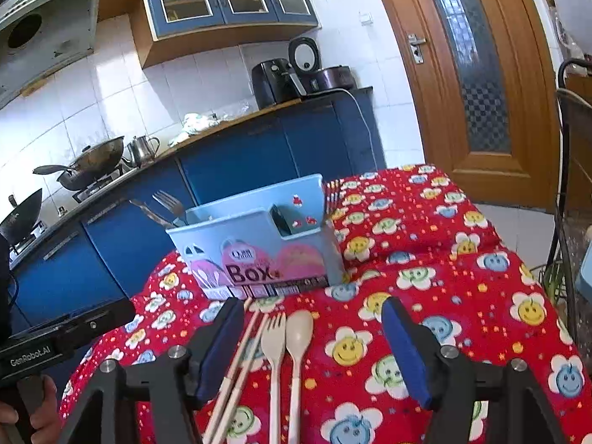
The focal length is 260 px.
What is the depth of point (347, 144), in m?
1.351
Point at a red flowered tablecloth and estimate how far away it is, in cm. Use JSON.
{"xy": [457, 300], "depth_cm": 19.7}
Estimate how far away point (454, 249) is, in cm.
28.1
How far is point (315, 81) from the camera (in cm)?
134.9
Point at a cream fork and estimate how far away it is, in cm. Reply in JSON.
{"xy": [274, 346], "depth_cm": 21.0}
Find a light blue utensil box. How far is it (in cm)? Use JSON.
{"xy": [260, 246], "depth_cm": 25.8}
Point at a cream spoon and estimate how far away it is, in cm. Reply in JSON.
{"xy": [298, 338], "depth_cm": 21.2}
